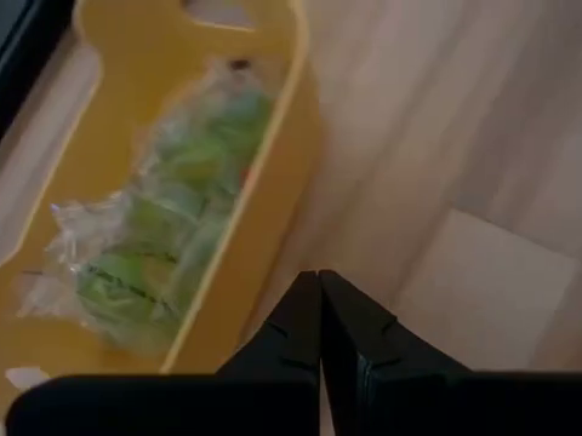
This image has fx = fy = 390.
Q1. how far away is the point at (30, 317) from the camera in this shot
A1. Somewhere near 14.9 cm.

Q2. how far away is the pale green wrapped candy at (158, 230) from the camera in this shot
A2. Somewhere near 14.6 cm.

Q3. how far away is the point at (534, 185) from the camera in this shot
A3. Somewhere near 13.4 cm.

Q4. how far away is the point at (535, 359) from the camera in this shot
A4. Somewhere near 12.3 cm.

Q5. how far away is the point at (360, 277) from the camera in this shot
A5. Somewhere near 14.6 cm.

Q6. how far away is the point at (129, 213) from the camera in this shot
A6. Somewhere near 14.7 cm.

